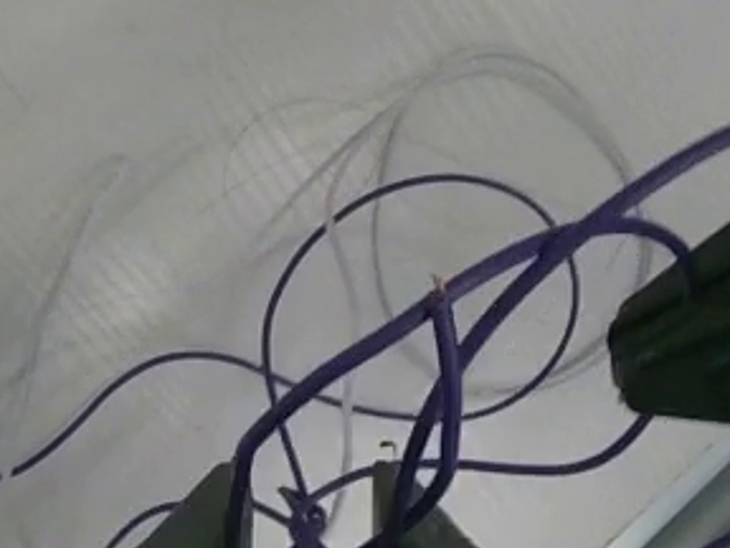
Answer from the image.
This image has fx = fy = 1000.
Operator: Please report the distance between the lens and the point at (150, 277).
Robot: ~24.9 centimetres
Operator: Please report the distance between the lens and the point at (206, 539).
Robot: ~11.6 centimetres
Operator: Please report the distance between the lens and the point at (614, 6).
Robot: ~30.0 centimetres
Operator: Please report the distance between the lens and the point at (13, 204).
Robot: ~23.9 centimetres
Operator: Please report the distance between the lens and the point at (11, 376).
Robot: ~23.6 centimetres
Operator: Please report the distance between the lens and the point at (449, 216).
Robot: ~27.7 centimetres
